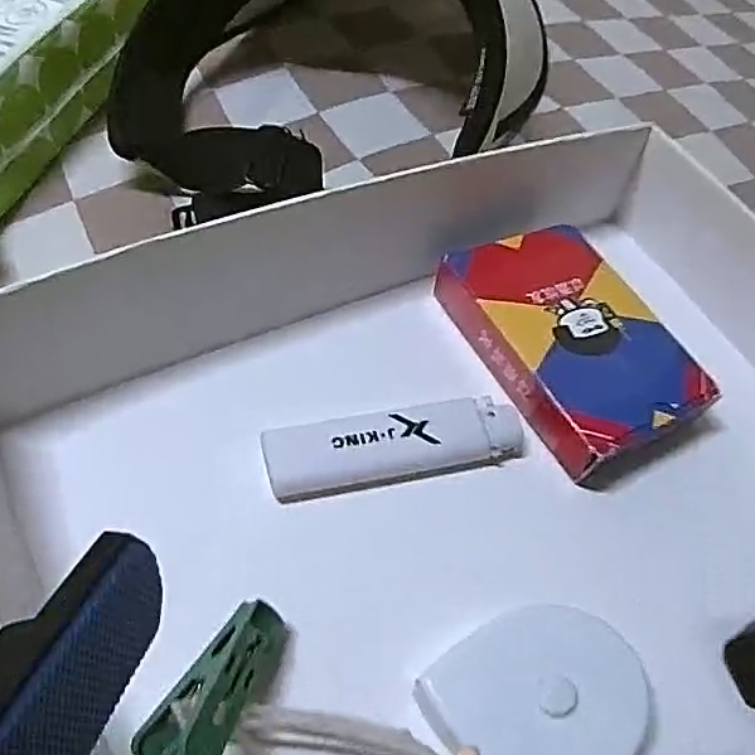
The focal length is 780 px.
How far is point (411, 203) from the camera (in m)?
0.25
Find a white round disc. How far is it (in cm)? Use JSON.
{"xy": [537, 701], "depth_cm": 17.3}
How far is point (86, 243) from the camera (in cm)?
26.2
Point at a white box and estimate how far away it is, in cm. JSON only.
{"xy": [281, 241], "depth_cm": 22.7}
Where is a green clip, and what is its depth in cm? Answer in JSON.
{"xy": [209, 685], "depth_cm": 15.7}
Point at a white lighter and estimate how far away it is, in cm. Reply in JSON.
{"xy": [393, 445], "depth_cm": 22.4}
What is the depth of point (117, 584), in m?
0.10
